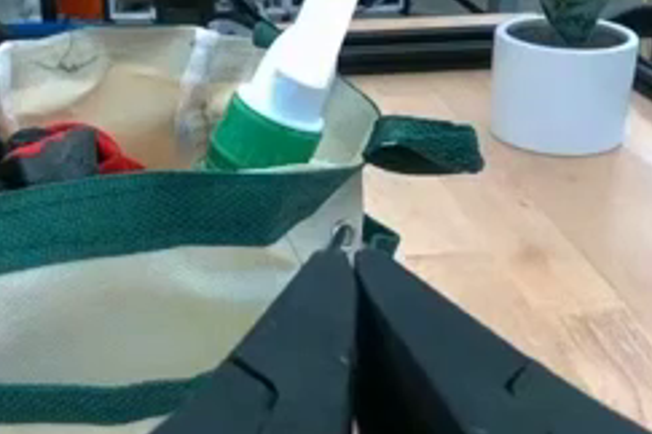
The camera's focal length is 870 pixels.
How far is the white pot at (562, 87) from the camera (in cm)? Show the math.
Real size ≈ 8.7 cm
Edges: (494, 81), (628, 92)
Apparent size = sqrt((628 - 494)^2 + (92 - 81)^2) = 134 px
Depth = focal length * real size / apparent size = 870 * 8.7 / 134 = 56.5 cm
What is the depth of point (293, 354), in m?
0.076
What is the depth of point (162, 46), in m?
0.365
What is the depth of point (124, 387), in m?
0.234
